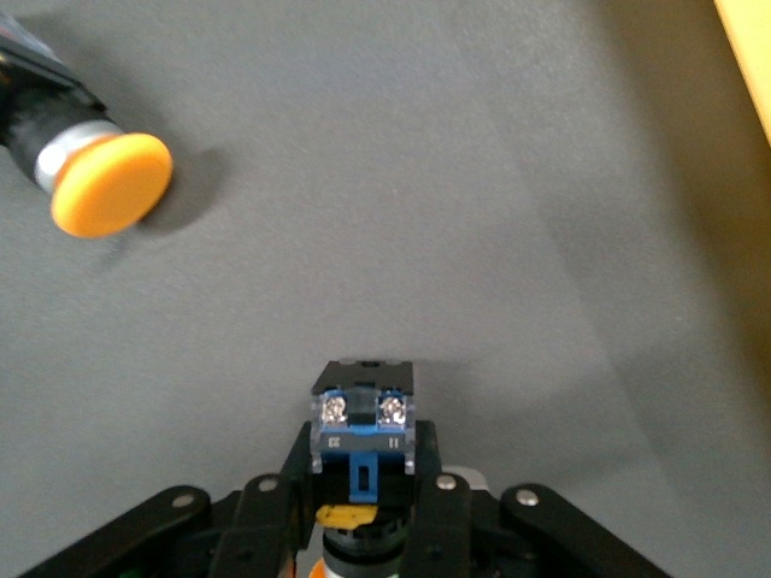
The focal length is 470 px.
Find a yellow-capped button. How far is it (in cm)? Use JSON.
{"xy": [111, 183], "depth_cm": 13.4}
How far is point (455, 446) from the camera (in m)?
0.167
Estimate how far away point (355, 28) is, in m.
0.153
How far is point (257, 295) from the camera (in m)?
0.164
